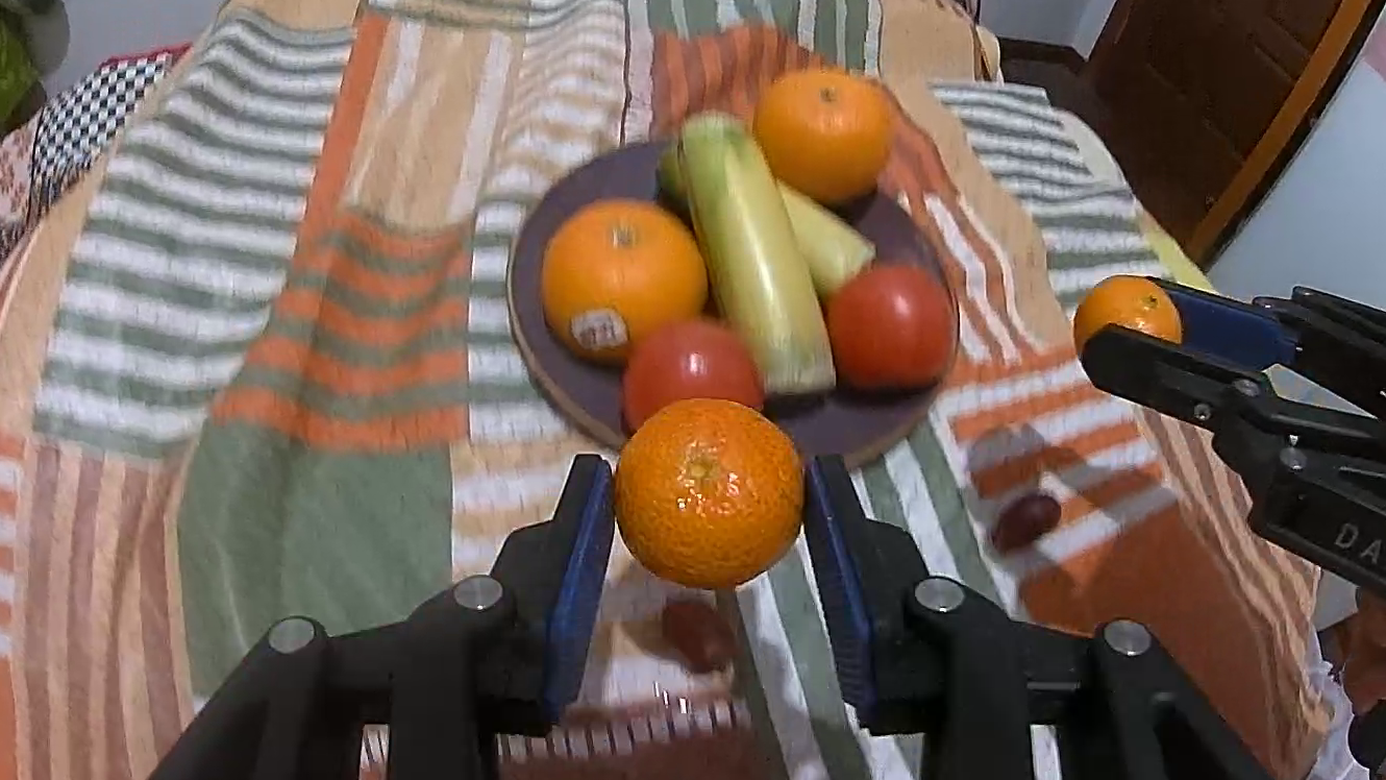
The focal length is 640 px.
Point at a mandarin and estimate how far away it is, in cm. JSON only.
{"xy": [708, 491], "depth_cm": 10.7}
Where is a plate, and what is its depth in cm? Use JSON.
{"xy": [533, 316], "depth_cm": 24.3}
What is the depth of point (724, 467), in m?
0.11
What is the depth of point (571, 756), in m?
0.15
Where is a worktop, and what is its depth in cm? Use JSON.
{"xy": [315, 305], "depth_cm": 22.5}
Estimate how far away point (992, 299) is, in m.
0.31
